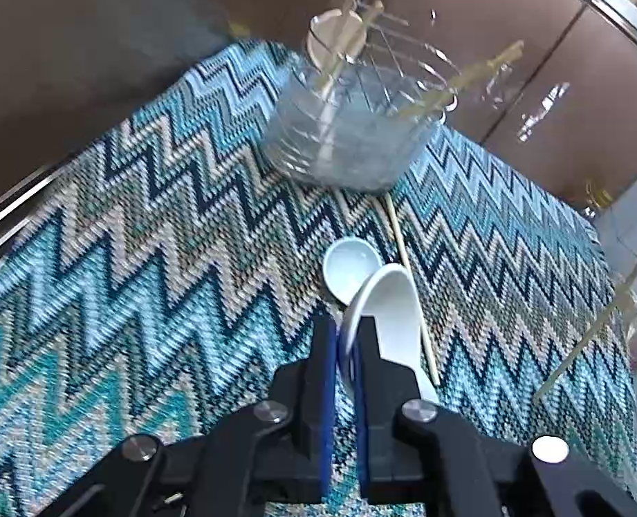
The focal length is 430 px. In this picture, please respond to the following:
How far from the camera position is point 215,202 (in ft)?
1.064

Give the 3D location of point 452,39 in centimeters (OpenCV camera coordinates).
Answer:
(36.1, -59.2, 100.0)

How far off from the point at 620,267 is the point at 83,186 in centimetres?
120.2

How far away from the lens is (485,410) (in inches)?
11.95

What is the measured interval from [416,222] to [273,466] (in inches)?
14.02

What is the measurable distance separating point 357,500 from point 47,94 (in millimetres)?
362

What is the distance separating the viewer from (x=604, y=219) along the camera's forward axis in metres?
1.065

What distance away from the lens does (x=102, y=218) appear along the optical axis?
0.274 m

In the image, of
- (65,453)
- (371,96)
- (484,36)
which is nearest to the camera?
(65,453)

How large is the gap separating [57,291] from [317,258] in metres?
0.194

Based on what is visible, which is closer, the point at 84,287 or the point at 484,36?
the point at 84,287

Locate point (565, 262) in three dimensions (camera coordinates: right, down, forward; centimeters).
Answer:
(31.0, 1.1, 47.2)

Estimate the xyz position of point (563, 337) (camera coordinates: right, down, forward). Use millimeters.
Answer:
(252, 88, 385)

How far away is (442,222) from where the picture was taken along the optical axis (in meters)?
0.421

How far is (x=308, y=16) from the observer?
623 millimetres

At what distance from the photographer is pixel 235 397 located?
0.807ft

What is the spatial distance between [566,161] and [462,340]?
99.8cm

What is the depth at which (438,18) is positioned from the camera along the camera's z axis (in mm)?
976

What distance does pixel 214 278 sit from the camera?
0.944 ft

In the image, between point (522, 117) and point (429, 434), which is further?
point (522, 117)

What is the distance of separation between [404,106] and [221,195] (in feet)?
0.532

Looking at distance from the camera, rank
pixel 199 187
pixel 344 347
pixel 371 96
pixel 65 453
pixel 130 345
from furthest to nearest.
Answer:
pixel 199 187 → pixel 371 96 → pixel 130 345 → pixel 65 453 → pixel 344 347

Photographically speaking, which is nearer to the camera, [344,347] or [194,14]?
[344,347]
